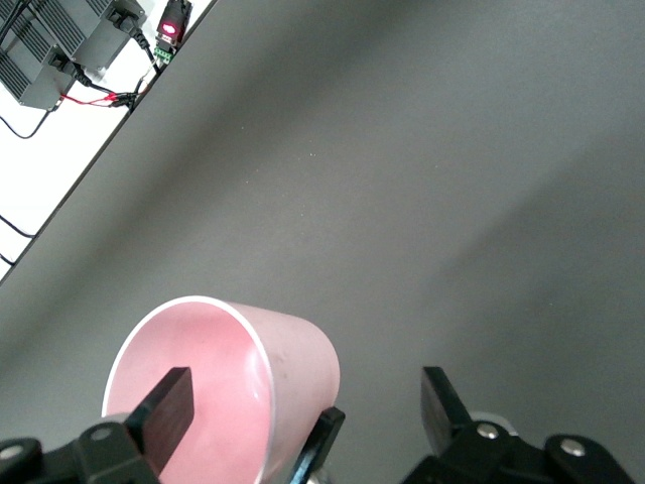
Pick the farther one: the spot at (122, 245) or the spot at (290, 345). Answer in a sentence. The spot at (122, 245) is further.
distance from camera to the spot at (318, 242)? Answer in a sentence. The camera is 54 centimetres from the spot at (318, 242).
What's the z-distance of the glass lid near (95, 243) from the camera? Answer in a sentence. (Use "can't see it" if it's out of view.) can't see it
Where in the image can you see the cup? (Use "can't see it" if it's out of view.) (293, 363)
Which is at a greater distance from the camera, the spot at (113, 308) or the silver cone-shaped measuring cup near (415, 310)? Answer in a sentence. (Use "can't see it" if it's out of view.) can't see it
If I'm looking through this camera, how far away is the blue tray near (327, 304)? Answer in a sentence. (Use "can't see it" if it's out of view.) can't see it
